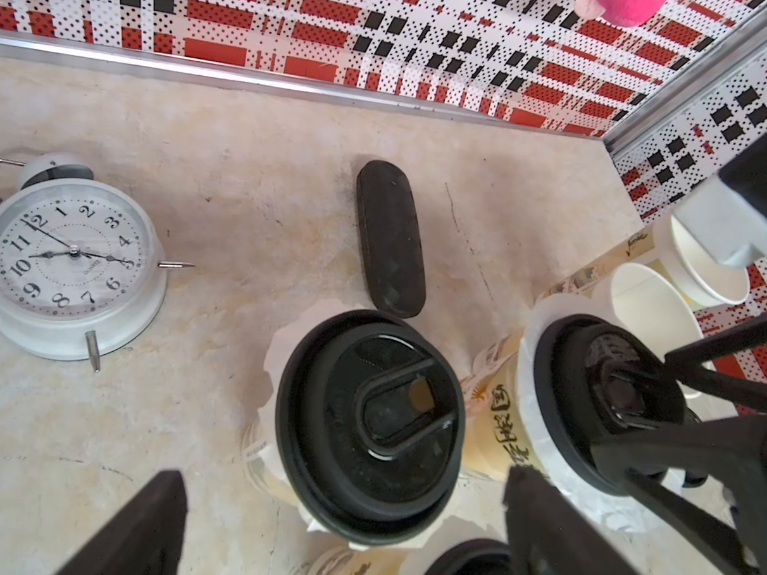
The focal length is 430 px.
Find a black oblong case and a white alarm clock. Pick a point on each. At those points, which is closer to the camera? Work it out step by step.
Black oblong case: pixel (390, 238), depth ≈ 41.3 cm
White alarm clock: pixel (73, 262), depth ≈ 28.7 cm
Comparison: 28.7 < 41.3
Closer: white alarm clock
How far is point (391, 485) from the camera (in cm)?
16.5
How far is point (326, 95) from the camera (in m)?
0.518
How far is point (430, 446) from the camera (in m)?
0.178
